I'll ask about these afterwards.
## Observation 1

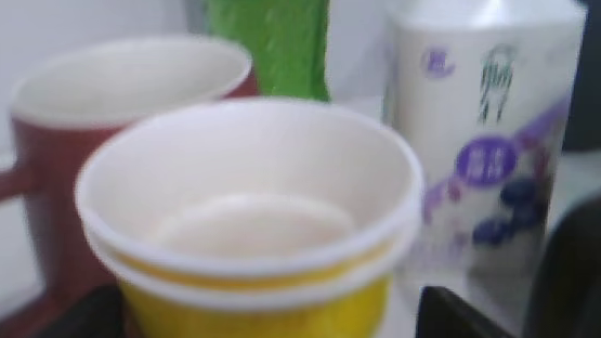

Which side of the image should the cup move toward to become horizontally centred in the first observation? Right
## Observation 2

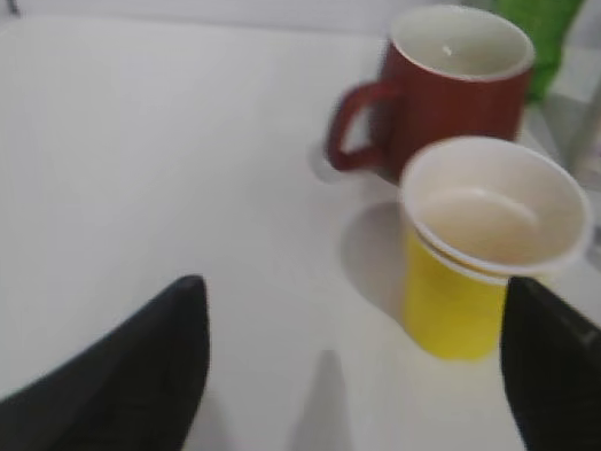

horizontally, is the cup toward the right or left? Right
